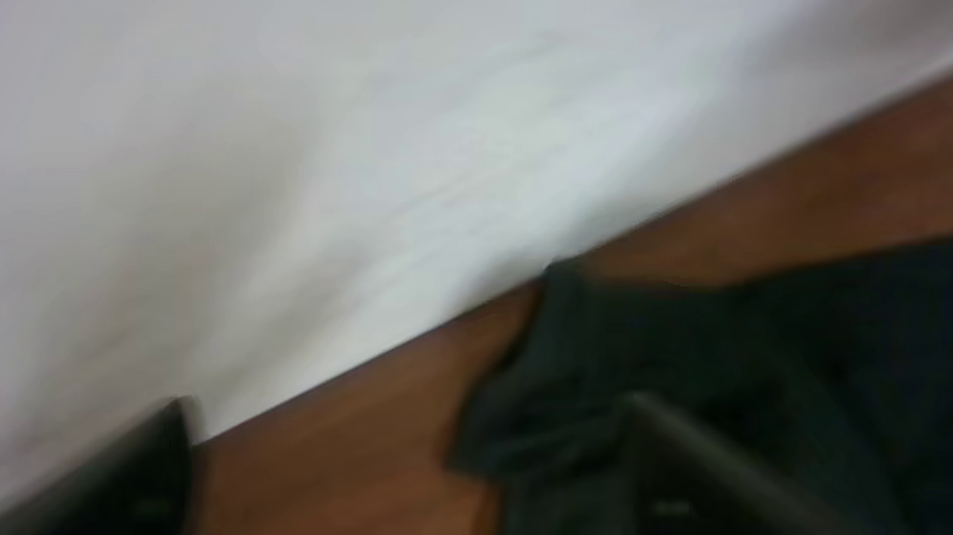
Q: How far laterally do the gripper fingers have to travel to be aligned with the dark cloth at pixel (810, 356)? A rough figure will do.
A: 9 in right
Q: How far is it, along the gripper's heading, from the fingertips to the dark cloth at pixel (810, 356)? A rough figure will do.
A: 7 in
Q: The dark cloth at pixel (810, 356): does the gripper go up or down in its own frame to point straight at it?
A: down
